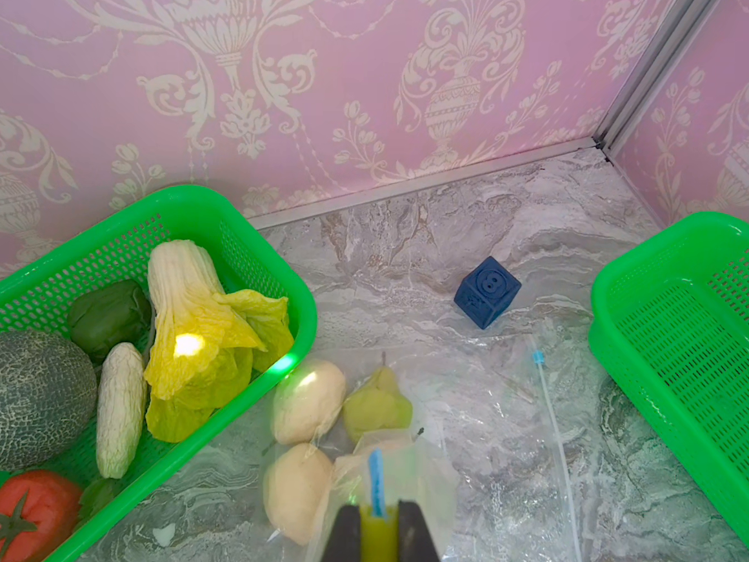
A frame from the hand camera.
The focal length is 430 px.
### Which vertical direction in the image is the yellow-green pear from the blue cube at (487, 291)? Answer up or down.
down

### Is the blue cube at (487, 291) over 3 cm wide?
yes

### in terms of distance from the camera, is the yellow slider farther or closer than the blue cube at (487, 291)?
closer

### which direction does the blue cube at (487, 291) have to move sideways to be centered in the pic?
left

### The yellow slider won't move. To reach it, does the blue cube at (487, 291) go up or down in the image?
down

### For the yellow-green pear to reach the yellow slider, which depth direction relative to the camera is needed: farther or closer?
closer

